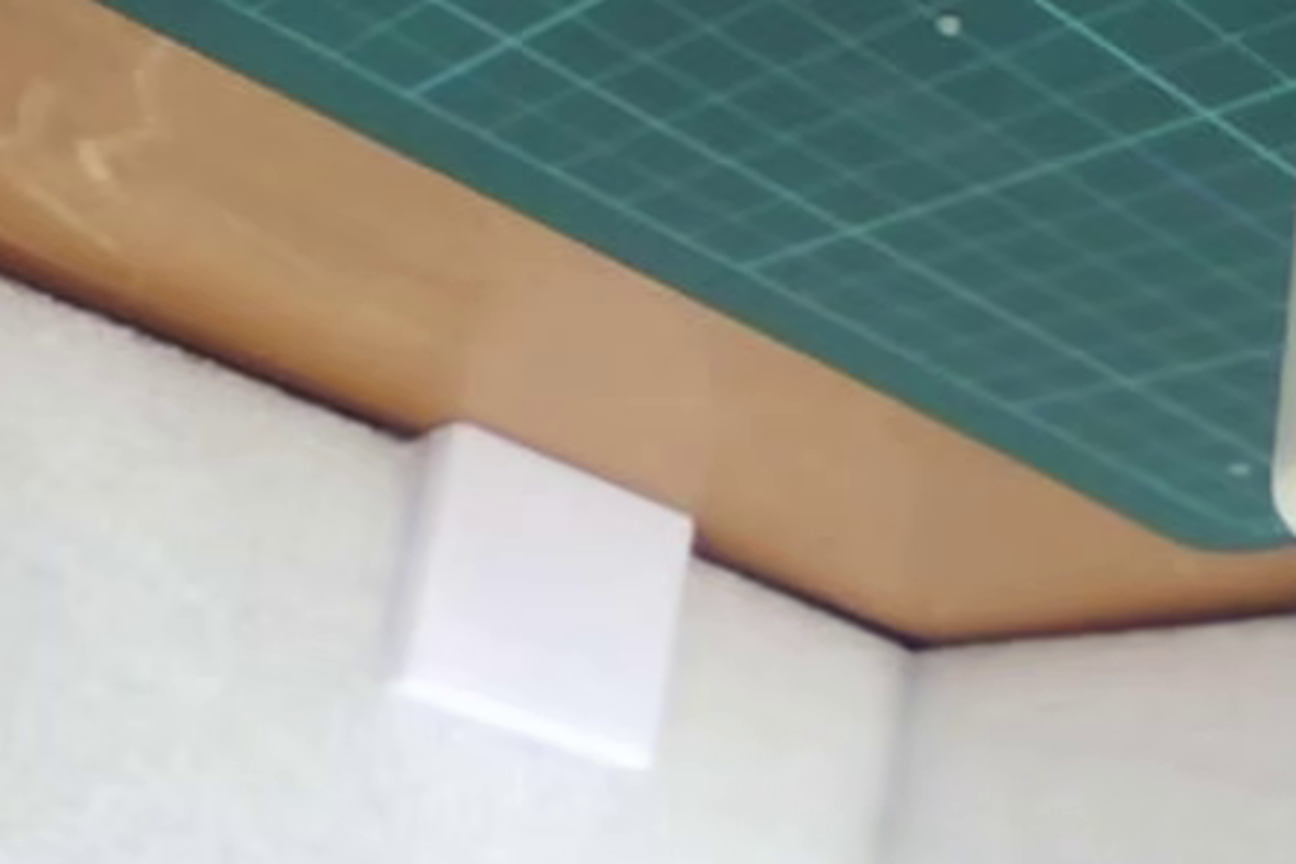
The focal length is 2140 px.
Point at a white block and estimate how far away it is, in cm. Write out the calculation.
Position in the image: (547, 550)
Edges: (499, 726), (576, 472)
Size in pixels = sqrt((576 - 499)^2 + (726 - 472)^2) = 265 px
Physical size ≈ 6.6 cm
Distance from the camera = focal length * physical size / size in pixels = 2140 * 6.6 / 265 = 53.3 cm
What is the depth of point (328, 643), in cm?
49.8
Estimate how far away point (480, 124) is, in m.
0.37
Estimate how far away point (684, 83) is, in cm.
34.2
